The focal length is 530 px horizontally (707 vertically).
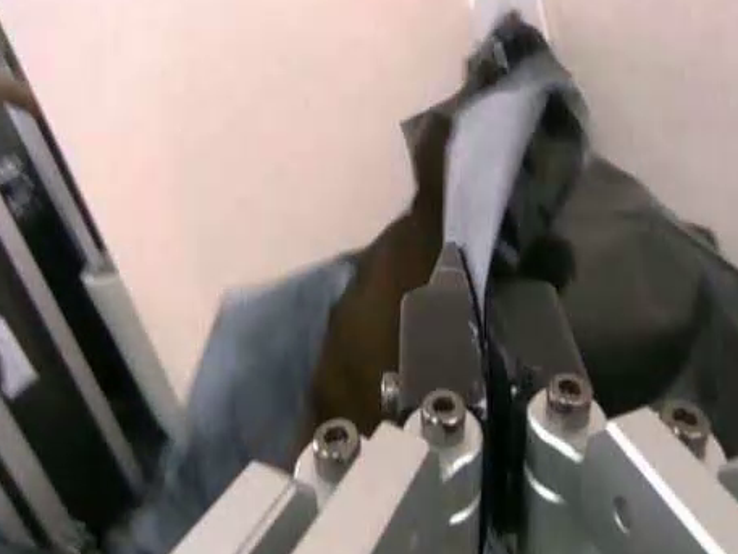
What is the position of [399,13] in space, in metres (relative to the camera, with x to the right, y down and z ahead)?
(0.025, -0.158, 0.417)

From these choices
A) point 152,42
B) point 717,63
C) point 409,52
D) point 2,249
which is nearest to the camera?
point 717,63

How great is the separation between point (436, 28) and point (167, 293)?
1.583ft

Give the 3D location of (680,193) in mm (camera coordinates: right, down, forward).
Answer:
(226, -46, 361)

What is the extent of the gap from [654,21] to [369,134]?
23.9 centimetres

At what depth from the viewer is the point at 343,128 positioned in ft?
1.595

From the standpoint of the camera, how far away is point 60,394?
111.7 centimetres

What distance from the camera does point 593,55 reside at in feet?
1.171

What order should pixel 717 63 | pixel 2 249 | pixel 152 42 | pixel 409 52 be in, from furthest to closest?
1. pixel 2 249
2. pixel 152 42
3. pixel 409 52
4. pixel 717 63

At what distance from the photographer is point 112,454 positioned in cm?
118.9

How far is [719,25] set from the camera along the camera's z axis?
1.026 ft

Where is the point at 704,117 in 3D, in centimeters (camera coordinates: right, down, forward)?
(22.8, -8.1, 33.6)

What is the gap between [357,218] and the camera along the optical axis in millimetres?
518

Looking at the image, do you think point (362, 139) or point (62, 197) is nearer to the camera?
point (362, 139)

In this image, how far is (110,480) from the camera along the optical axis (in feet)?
3.885

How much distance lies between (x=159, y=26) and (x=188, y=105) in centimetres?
6.4

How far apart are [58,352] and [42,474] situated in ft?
0.587

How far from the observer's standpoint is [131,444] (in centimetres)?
122.8

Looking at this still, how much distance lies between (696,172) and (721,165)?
1.5 cm

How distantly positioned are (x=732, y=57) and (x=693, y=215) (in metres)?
0.086

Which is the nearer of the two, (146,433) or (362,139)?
(362,139)

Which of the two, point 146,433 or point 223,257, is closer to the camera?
point 223,257

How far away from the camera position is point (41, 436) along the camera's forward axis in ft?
3.577
